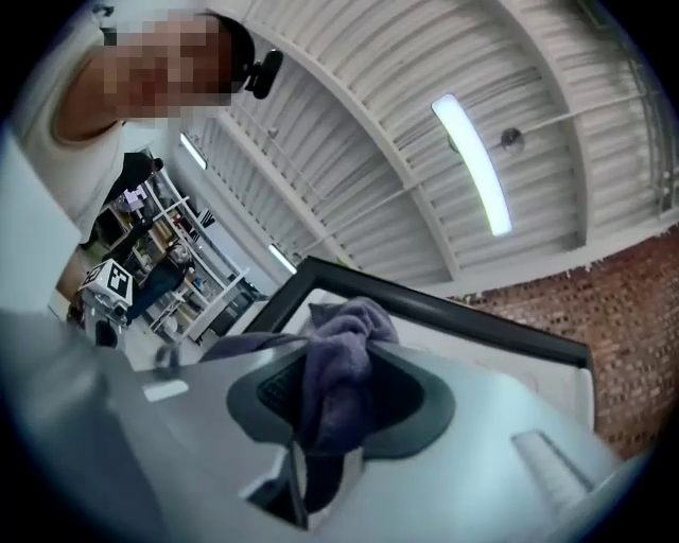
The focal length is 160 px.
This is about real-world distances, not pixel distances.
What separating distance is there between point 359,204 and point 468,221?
4.365 feet

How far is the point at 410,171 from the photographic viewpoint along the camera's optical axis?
1.374 metres

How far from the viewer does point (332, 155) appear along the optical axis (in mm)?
1713

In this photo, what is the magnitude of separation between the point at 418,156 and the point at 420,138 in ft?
0.582

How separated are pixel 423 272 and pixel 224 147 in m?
4.218

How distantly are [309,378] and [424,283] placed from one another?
246.7 centimetres

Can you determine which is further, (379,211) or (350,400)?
(379,211)

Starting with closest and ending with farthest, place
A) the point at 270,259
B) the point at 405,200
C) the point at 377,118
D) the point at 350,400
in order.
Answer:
the point at 350,400
the point at 377,118
the point at 405,200
the point at 270,259

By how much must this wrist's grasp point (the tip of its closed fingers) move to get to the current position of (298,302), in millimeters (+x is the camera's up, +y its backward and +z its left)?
(18, -37, 33)

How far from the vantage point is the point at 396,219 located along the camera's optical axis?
6.239ft

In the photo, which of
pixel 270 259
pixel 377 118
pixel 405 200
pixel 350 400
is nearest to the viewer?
pixel 350 400

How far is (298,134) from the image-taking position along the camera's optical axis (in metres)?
1.678

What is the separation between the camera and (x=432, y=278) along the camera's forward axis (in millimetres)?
2126

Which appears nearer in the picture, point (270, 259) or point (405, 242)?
point (405, 242)

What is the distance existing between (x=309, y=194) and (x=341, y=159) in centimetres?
75.7

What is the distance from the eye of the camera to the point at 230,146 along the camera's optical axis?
2.206 meters

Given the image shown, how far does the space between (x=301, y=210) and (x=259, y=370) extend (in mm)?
2510

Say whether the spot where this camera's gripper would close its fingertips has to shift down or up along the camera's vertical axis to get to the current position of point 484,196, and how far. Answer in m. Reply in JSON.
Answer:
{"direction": "up", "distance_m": 0.587}

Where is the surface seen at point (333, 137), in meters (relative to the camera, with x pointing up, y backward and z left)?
(1.467, -1.555, 0.089)

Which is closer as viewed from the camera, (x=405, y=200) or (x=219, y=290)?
(x=405, y=200)

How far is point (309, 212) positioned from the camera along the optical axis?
2.415m

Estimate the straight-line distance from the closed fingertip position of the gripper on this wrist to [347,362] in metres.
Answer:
0.022

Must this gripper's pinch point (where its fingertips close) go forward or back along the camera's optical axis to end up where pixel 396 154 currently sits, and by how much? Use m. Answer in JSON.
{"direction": "forward", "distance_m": 1.183}

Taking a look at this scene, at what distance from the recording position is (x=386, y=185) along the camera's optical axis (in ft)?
5.487

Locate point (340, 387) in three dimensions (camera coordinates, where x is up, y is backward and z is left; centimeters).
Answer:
(-7.7, -8.5, 0.1)

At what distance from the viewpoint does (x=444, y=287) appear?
1.886 meters

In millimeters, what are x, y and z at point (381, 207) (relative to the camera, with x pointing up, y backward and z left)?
(714, -1893, -497)
